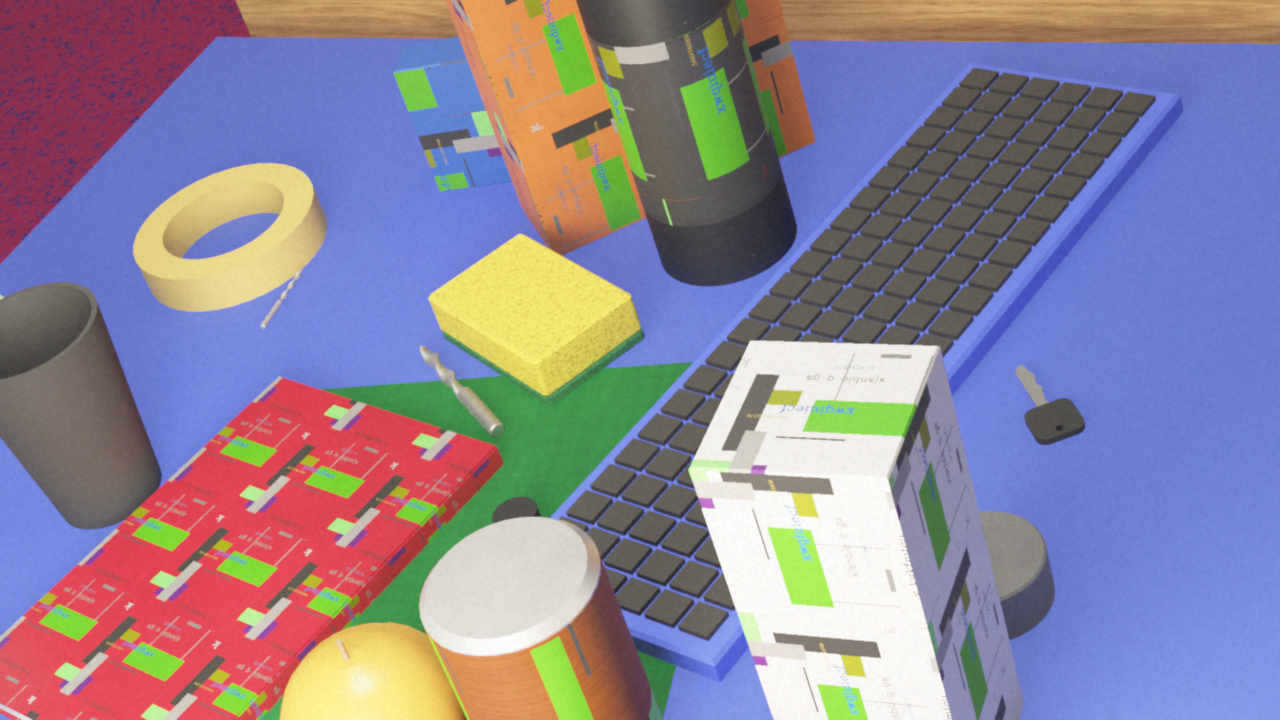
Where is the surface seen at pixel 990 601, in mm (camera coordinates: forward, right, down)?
(834, 133, 92)

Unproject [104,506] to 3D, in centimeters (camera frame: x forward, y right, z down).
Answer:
(112.4, -27.5, 7.5)

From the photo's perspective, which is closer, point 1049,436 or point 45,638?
point 1049,436

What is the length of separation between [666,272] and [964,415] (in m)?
0.217

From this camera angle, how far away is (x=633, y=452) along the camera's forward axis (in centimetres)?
104.0

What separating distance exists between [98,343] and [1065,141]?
504 mm

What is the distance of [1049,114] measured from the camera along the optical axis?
1.164m

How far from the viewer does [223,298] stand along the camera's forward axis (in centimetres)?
126.0

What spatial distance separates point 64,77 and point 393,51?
2277 millimetres

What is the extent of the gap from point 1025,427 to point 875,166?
0.221 m

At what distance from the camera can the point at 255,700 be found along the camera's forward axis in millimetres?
987

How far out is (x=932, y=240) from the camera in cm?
110.6

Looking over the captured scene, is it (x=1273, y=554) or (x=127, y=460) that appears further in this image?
(x=127, y=460)

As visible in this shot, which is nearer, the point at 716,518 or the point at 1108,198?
the point at 716,518

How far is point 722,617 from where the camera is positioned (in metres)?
0.939

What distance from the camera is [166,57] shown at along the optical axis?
11.593 ft

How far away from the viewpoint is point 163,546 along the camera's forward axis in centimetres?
108.9
